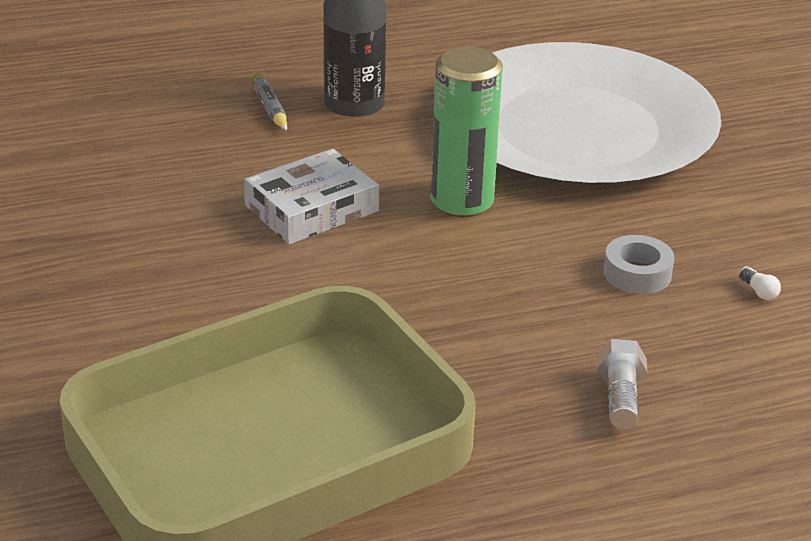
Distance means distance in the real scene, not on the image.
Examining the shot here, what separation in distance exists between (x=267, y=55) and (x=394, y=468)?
0.624 meters

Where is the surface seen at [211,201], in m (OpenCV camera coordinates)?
(-0.162, -0.057, 1.316)

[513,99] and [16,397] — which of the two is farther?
[513,99]

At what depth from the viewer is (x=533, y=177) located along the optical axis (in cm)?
135.9

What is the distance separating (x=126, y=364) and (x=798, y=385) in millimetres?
478

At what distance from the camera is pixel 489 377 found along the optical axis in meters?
1.138

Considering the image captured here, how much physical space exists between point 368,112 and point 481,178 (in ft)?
0.635

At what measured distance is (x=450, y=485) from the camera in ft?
3.429

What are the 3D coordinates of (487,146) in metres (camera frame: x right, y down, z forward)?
(0.066, -0.099, 1.269)

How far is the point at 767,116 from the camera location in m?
1.454

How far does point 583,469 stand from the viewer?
106.1 centimetres

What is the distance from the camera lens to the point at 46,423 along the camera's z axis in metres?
1.086

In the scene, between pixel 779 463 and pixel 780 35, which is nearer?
pixel 779 463

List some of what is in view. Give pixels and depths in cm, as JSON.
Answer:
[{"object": "bulb", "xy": [761, 283], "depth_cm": 121.2}]

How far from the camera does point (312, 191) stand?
4.207ft

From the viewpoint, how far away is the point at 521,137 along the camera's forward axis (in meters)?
1.405

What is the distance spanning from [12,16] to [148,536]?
78.7cm

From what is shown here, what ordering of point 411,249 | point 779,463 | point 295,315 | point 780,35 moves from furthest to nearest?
1. point 780,35
2. point 411,249
3. point 295,315
4. point 779,463
